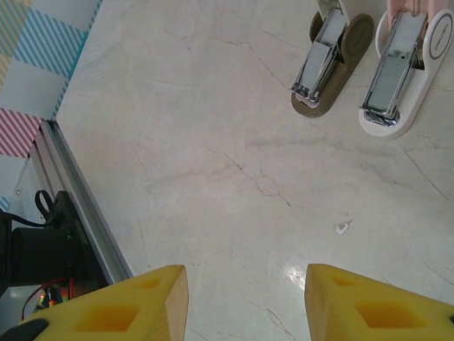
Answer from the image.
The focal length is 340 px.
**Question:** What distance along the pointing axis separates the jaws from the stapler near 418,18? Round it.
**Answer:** 4 inches.

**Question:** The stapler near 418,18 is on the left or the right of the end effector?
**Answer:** Right.

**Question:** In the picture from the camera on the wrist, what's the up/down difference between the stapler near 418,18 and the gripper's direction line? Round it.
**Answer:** Up: 2 inches.

